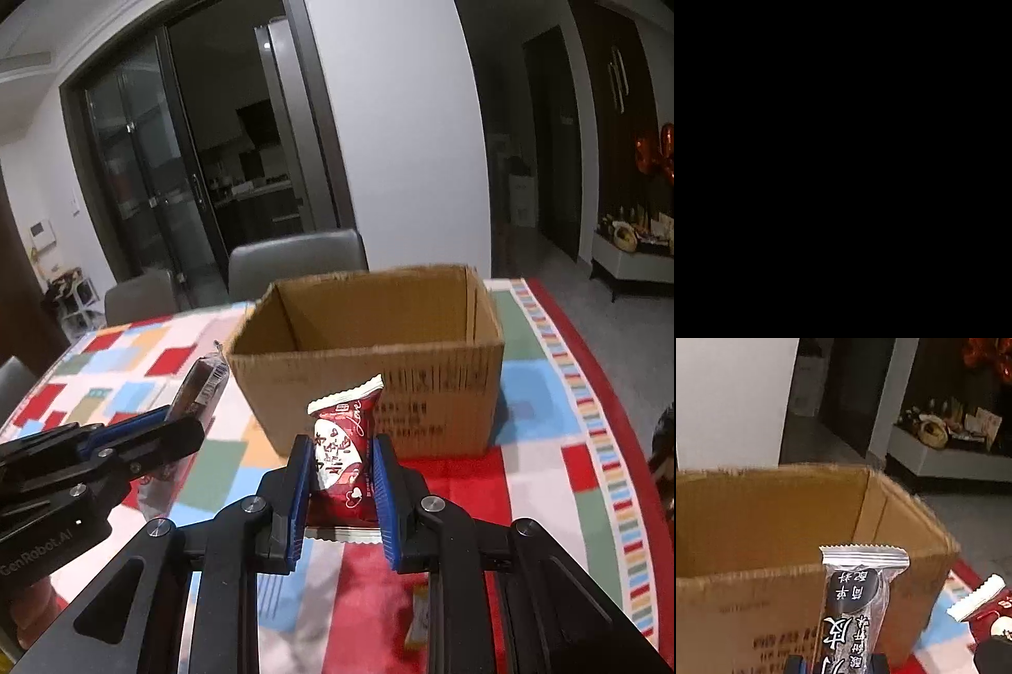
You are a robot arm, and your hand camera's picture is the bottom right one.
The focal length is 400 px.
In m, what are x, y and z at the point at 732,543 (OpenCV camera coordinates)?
(-0.109, 0.035, 0.373)

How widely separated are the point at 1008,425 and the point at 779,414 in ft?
7.011

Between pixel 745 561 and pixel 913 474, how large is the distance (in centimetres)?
226.3

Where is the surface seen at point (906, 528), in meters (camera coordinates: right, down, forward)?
(0.058, 0.020, 0.362)

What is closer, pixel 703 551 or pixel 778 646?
pixel 778 646

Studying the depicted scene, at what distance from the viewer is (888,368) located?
2.741m

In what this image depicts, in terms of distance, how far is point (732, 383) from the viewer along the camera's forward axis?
4.244 ft

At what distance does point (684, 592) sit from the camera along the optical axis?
0.204m

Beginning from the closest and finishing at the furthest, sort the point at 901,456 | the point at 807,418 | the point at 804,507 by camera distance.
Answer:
the point at 804,507 → the point at 901,456 → the point at 807,418

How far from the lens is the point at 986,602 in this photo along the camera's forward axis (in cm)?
15.9

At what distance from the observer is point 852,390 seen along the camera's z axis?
320.4 centimetres

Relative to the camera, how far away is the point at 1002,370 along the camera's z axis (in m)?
2.412

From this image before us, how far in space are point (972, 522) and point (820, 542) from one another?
7.233 feet

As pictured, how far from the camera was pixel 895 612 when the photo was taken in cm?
30.3

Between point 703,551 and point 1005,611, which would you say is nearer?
point 1005,611

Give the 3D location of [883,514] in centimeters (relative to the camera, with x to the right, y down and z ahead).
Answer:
(3.9, 0.8, 39.4)

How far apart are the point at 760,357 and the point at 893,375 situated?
5.136ft

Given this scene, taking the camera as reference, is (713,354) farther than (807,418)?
No

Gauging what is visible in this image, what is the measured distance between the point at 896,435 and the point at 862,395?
654 millimetres

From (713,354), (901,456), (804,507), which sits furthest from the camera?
(901,456)

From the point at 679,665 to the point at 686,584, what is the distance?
0.235 ft

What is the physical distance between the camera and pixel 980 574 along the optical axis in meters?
1.938

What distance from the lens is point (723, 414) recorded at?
133.7cm
